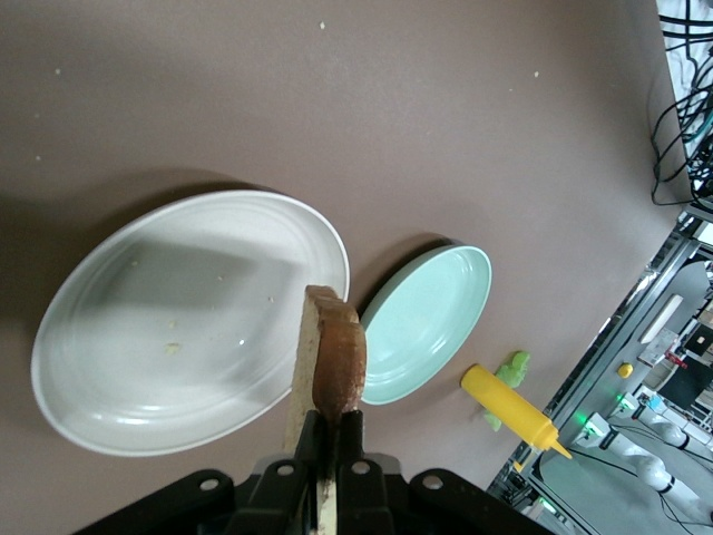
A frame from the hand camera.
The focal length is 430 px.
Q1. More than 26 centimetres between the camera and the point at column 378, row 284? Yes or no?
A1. Yes.

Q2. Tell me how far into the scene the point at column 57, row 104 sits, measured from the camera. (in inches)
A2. 7.2

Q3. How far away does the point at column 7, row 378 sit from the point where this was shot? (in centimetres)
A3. 23.0

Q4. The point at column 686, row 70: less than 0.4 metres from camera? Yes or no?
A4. No.

